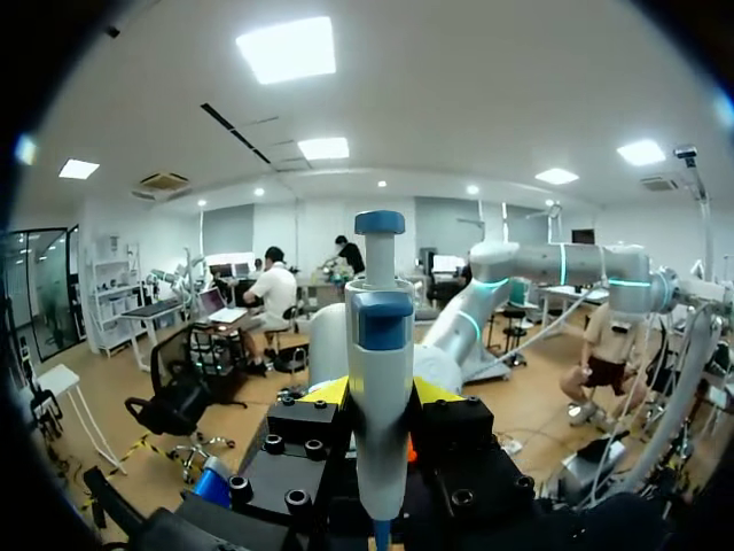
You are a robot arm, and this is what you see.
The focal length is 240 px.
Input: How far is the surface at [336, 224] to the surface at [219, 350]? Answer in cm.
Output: 369.9
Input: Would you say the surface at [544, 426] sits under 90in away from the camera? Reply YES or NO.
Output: YES.
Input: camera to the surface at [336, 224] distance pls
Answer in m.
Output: 5.136
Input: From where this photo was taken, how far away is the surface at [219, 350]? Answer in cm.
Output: 215.9
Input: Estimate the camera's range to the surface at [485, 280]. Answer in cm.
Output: 56.1
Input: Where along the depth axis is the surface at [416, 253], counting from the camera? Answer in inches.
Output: 213.6
